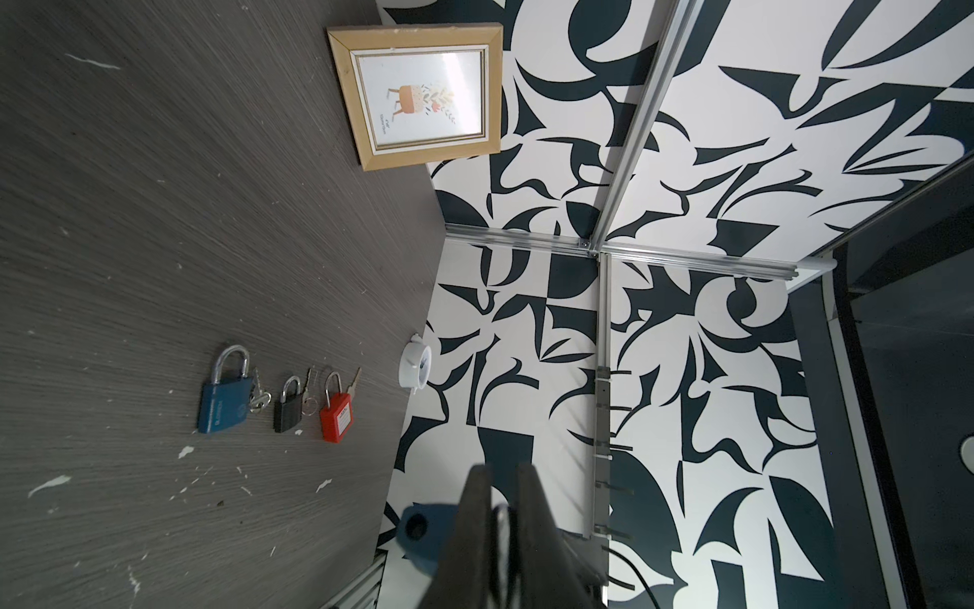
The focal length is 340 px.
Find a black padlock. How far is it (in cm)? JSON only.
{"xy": [289, 407], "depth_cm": 35.2}
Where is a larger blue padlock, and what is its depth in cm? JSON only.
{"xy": [224, 396], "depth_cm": 27.1}
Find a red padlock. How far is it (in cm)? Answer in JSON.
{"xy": [336, 415], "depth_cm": 42.8}
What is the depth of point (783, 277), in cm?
90.8
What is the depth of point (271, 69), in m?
0.30
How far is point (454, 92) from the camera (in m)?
0.43
